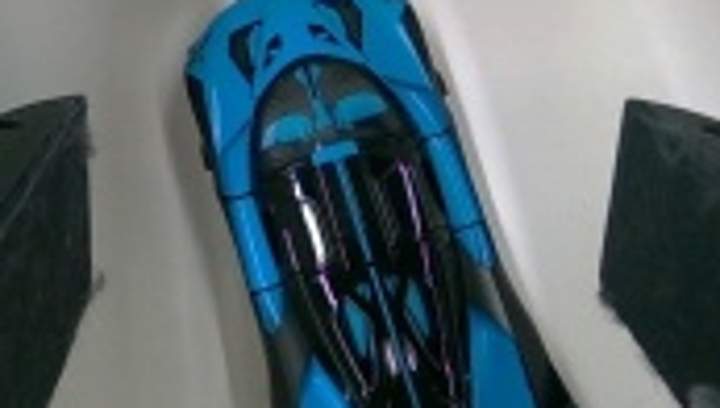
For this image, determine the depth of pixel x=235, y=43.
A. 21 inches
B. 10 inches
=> B
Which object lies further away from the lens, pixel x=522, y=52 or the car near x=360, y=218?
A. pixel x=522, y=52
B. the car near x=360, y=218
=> A
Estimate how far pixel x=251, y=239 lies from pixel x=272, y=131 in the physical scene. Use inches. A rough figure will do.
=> 1 inch
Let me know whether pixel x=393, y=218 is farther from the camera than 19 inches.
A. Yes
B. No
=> B
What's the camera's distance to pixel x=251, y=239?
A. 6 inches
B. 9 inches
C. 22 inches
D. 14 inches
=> B
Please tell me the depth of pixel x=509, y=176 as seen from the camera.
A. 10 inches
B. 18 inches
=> A
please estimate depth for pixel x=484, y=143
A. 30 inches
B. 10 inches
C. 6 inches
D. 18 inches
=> B
